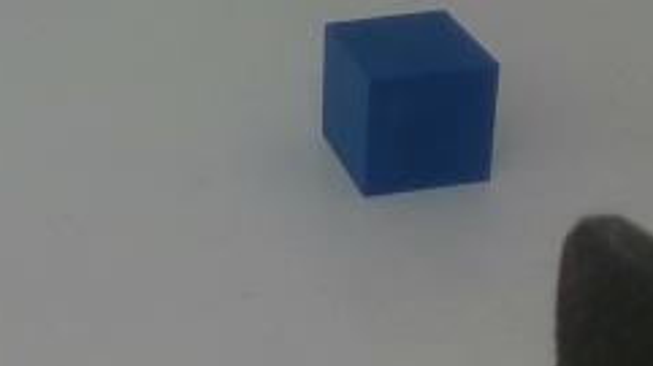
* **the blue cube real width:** 6.6 centimeters
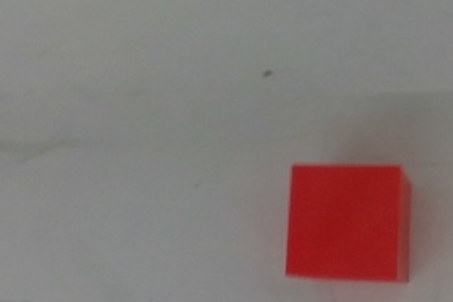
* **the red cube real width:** 5.2 centimeters
